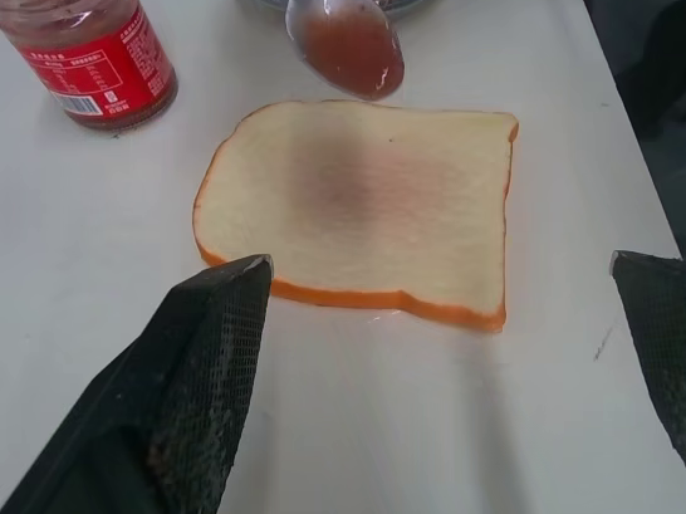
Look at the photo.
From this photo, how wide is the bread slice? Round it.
13 cm.

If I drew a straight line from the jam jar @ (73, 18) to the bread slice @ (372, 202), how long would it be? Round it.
14 cm.

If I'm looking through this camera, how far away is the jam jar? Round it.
20 cm.

